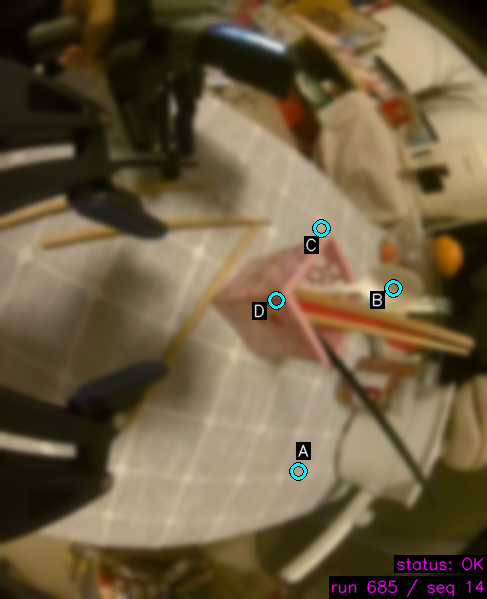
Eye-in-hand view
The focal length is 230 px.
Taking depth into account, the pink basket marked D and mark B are four inches apart.
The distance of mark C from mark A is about fourteen inches.
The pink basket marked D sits five inches from the camera.
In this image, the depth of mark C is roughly twelve inches.
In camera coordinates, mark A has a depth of ten inches.
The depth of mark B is six inches.
